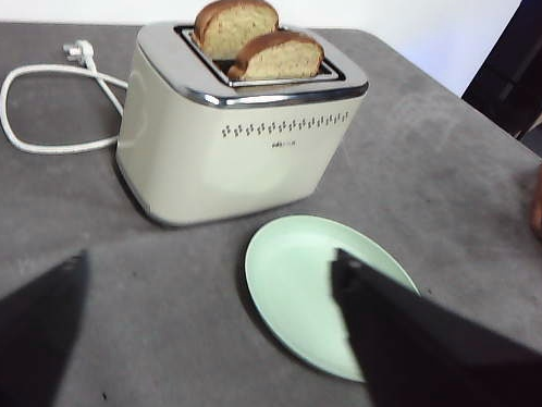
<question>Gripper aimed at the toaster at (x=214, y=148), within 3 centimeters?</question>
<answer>nope</answer>
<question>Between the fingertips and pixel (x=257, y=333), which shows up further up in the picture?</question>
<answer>the fingertips</answer>
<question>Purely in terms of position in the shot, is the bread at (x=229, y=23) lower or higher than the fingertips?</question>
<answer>higher</answer>
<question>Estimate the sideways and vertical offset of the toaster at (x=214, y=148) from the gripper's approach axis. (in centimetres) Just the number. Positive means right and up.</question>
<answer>[0.3, -7.6]</answer>
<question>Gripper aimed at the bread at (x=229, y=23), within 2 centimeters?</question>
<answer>nope</answer>
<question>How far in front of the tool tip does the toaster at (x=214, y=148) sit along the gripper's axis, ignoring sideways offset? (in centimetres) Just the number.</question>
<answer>32.6</answer>
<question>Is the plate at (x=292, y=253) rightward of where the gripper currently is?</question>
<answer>yep</answer>
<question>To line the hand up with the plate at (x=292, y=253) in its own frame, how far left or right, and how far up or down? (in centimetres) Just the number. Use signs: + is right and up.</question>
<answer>[9.1, -21.5]</answer>
